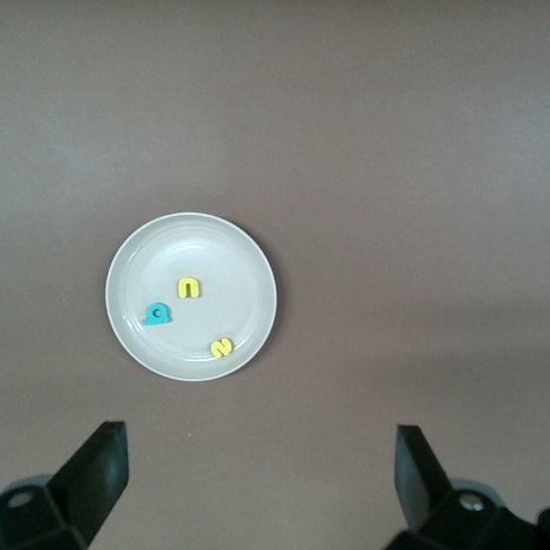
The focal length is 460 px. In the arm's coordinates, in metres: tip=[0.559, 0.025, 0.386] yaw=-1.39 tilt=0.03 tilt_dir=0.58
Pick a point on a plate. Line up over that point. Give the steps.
Plate: at (191, 338)
Spot straight below the gripper: (287, 288)
Error right in the image ≈ -0.117 m
Error up in the image ≈ -0.059 m
Image right, in the arm's axes = (cos(yaw), sin(yaw)) = (cos(-1.39), sin(-1.39)) = (0.180, -0.984)
Image up, in the arm's axes = (-sin(yaw), cos(yaw)) = (0.984, 0.180)
Move = error right × image right + error up × image up = -0.117 × (0.180, -0.984) + (-0.059) × (0.984, 0.180) = (-0.079, 0.105) m
Goal = tip + move = (0.559, 0.025) + (-0.079, 0.105) = (0.480, 0.130) m
Length of the move = √((-0.079)² + 0.105²) = 0.131 m
Lined up to begin with (within 0.02 m)? 0.131 ≥ 0.02, so no
